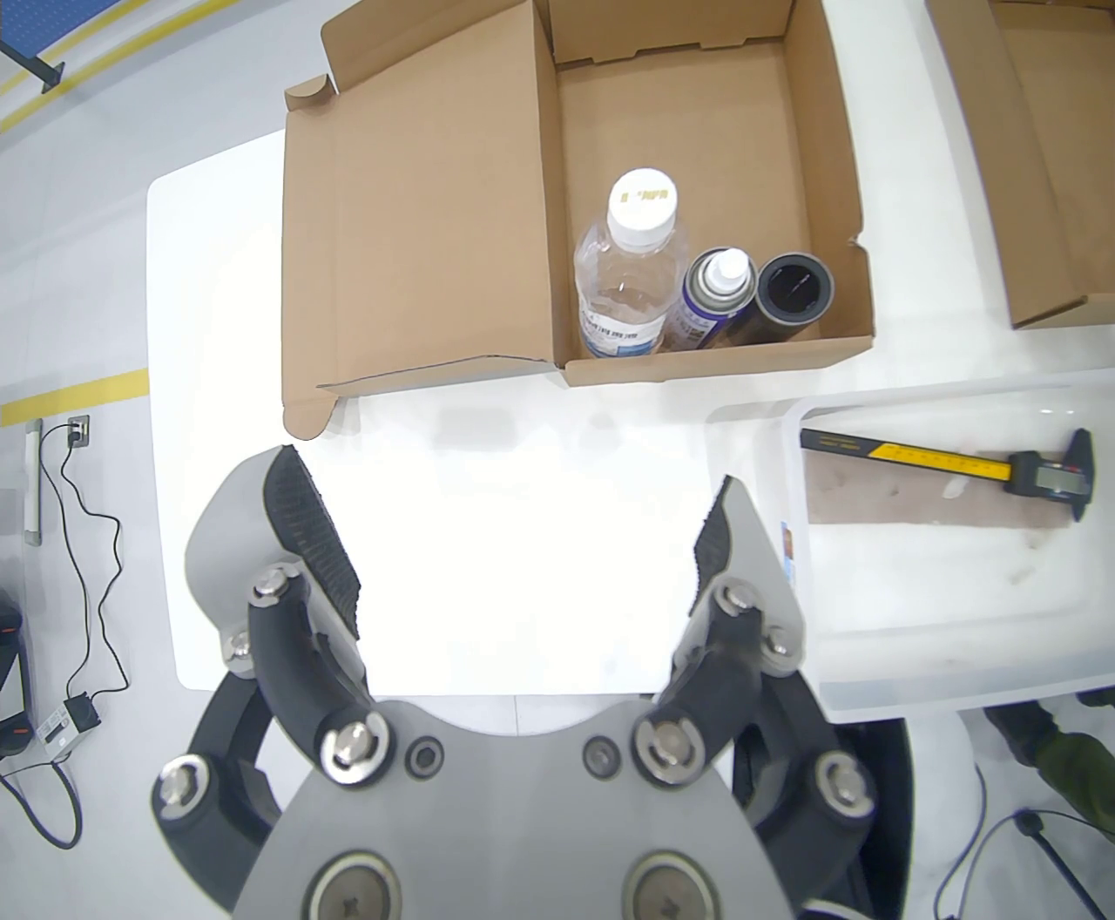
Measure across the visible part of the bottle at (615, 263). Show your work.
Real size ~ 6.2 cm
Endpoints: (575, 266), (686, 258)
Size in pixels = sqrt((686 - 575)**2 + (266 - 258)**2) = 111 px
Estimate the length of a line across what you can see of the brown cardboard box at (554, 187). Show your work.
Real size ~ 48.8 cm
Endpoints: (284, 226), (851, 146)
Size in pixels = sqrt((851 - 284)**2 + (226 - 146)**2) = 573 px
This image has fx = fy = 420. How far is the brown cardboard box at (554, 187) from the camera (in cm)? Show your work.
Distance = focal length * real size / size in pixels = 420 * 48.8 / 573 = 35.8 cm
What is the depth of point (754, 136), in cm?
33.9
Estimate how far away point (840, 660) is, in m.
0.326
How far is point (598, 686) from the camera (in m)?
0.362
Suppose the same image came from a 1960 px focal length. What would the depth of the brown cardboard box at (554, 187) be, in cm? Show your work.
Distance = focal length * real size / size in pixels = 1960 * 48.8 / 573 = 166.9 cm
